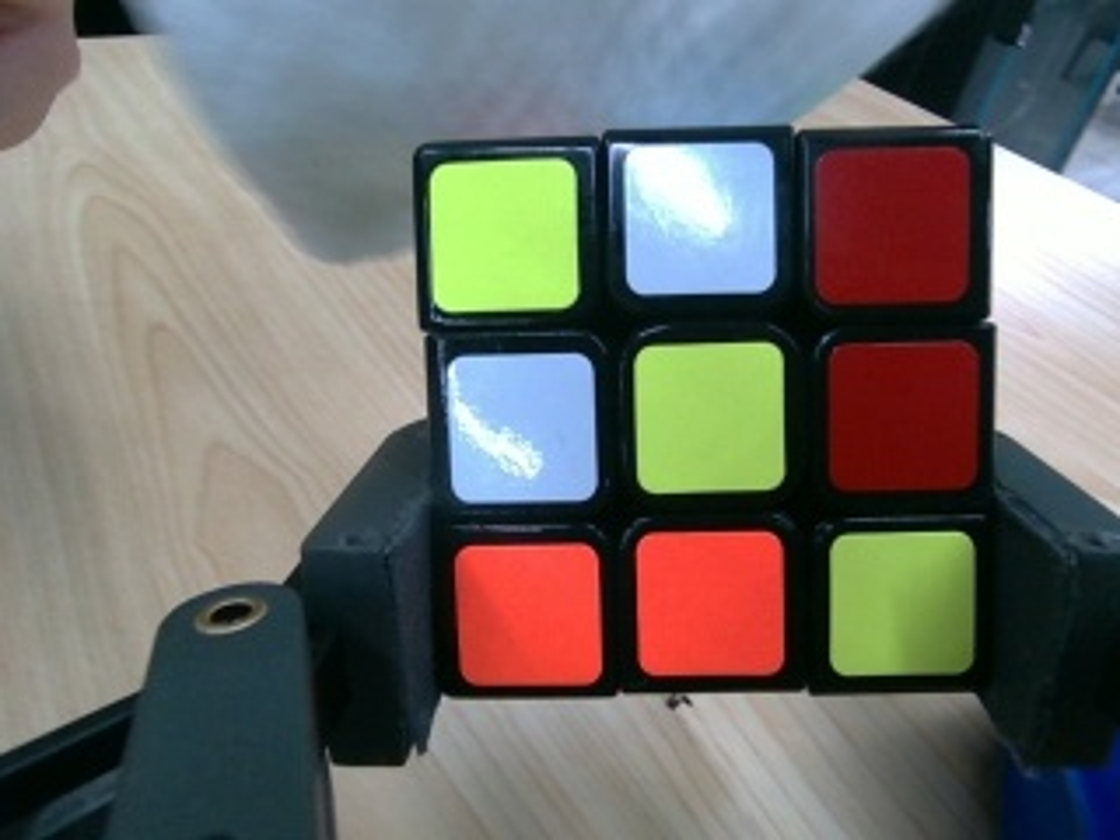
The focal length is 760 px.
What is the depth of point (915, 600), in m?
0.08
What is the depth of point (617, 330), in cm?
8.0
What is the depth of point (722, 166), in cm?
7.7
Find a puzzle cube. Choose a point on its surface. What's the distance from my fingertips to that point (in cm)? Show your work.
Where the fingertips would meet: at (687, 464), depth ≈ 11.2 cm
Puzzle cube: at (701, 418), depth ≈ 7.9 cm
Ahead = object depth - fingertip depth = 7.9 - 11.2 = -3.3 cm
Right of the fingertips ≈ -0.1 cm
Down from the fingertips ≈ -0.7 cm
Distance = √(ahead² + right² + down²) = √((-3.3)² + (-0.1)² + (-0.7)²) = 3.4 cm
